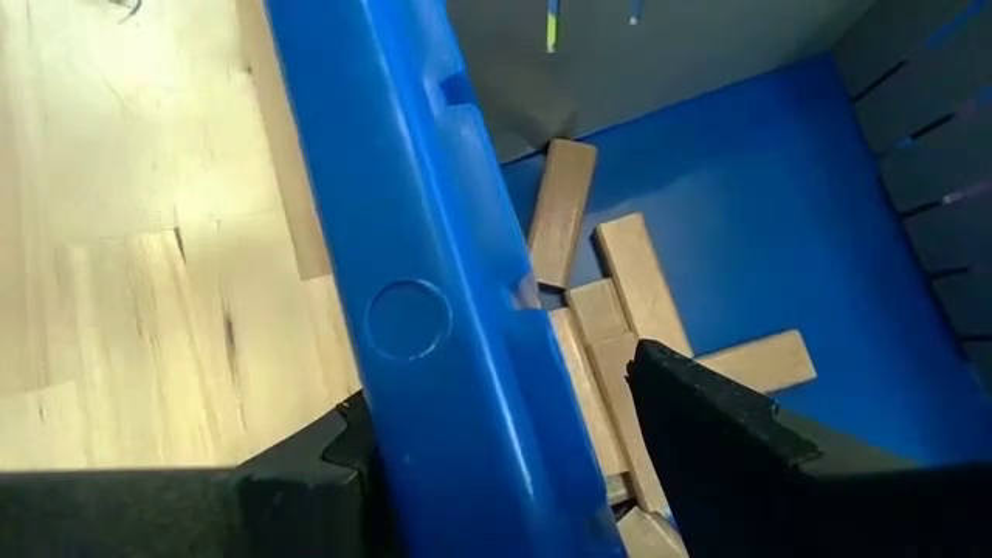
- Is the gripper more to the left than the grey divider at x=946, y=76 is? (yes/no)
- yes
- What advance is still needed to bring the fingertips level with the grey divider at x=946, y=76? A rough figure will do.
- That'd be 0.14 m.
